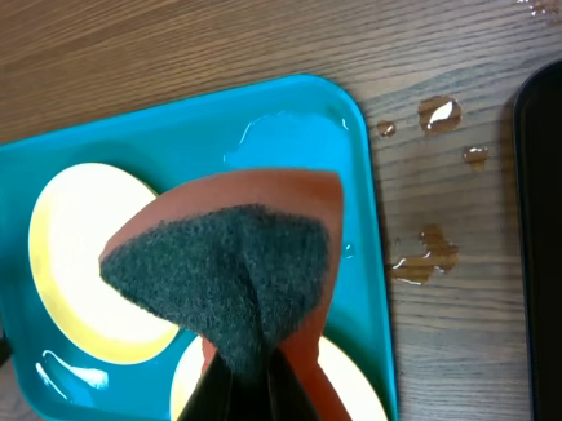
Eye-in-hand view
- distance camera to the sponge near <225, 265> (m): 0.087
- pixel <474, 160> z distance from camera (m): 0.275
- pixel <82, 36> depth value (m): 0.365
